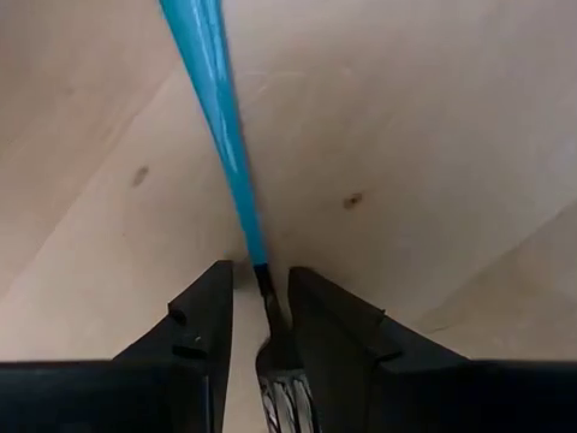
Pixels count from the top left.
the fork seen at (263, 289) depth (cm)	10
